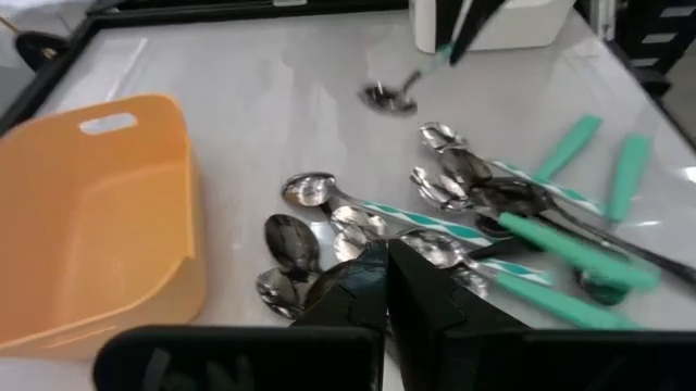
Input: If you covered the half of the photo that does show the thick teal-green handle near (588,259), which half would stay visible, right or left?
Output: Left
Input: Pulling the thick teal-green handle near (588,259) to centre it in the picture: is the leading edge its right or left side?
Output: Left
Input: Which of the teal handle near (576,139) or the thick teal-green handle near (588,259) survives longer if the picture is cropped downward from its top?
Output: The thick teal-green handle
